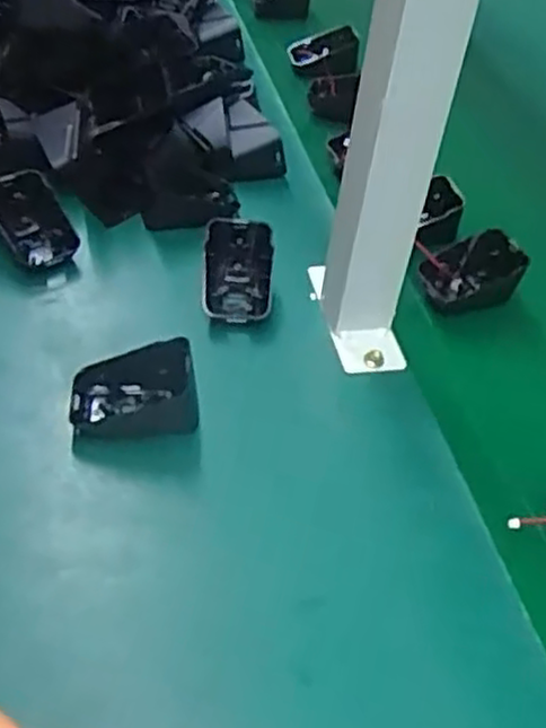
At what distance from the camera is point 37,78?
2.065ft

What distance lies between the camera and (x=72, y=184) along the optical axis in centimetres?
57.7

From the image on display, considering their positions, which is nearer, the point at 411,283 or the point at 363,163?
the point at 363,163

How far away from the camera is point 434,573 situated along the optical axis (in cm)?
42.9

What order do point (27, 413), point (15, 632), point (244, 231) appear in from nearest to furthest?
point (15, 632)
point (27, 413)
point (244, 231)

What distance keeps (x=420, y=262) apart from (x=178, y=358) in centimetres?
21.5

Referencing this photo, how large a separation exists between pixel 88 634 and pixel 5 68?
44.9 cm

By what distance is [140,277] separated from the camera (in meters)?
0.557

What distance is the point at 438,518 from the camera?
45.1cm

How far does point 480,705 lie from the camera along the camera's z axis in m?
0.387

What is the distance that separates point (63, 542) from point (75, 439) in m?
0.058

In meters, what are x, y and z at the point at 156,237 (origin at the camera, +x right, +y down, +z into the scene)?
(-0.085, -0.092, 0.583)

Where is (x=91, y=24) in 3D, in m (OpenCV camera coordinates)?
(-0.143, -0.267, 0.613)

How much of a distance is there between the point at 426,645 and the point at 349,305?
8.21 inches

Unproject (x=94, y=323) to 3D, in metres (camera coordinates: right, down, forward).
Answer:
(-0.113, -0.026, 0.513)

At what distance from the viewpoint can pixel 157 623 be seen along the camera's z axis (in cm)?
40.1

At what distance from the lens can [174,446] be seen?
0.462 meters

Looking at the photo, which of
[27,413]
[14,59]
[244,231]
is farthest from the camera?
[14,59]

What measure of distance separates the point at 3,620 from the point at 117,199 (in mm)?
303

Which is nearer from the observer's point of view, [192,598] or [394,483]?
[192,598]

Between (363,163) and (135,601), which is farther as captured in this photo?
(363,163)

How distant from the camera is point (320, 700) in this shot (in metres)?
0.389

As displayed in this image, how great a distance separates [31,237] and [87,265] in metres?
0.042
